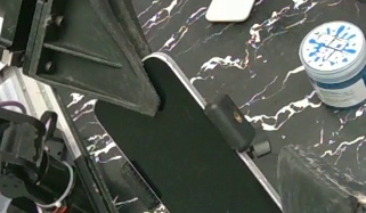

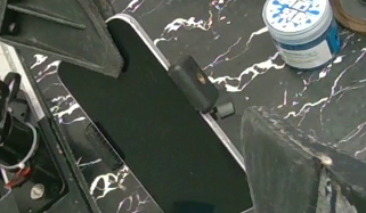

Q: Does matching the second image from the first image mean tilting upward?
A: No
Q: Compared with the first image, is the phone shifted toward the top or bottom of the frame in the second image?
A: Top
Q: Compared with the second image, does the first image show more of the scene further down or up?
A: Up
